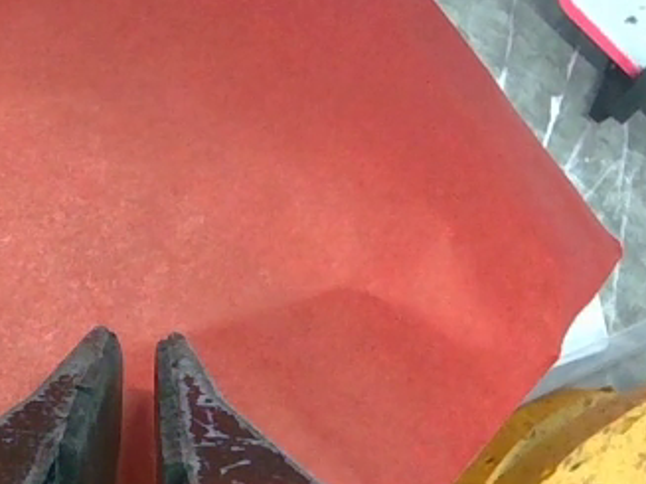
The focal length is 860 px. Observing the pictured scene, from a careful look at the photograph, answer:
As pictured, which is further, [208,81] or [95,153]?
[208,81]

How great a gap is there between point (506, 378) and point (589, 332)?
0.31m

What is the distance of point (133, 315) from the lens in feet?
0.51

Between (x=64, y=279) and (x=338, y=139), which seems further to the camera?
(x=338, y=139)

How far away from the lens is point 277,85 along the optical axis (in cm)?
19.7

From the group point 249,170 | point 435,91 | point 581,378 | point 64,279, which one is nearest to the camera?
point 64,279

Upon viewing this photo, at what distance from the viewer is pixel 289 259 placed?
7.03 inches

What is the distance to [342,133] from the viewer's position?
20.1 centimetres

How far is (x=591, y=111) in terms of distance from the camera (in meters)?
0.51

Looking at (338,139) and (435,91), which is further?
(435,91)

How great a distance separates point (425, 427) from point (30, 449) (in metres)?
0.10

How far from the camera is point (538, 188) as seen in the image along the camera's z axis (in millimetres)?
227

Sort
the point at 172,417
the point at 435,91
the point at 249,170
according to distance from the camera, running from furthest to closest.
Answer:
the point at 435,91 → the point at 249,170 → the point at 172,417

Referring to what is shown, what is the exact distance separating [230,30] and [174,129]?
3.3cm

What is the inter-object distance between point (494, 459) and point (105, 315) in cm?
28.3

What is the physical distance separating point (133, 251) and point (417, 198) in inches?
2.85

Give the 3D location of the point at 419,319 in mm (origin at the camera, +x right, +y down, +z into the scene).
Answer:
(20, 16, 188)

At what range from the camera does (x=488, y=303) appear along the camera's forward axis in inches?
7.90

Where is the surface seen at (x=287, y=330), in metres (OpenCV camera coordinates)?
(-0.008, 0.018, 0.171)

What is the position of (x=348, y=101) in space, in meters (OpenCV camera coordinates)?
(0.005, -0.033, 0.206)

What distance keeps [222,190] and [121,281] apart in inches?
1.24

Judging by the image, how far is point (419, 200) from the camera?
204mm

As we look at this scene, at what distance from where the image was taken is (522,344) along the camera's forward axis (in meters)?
0.20
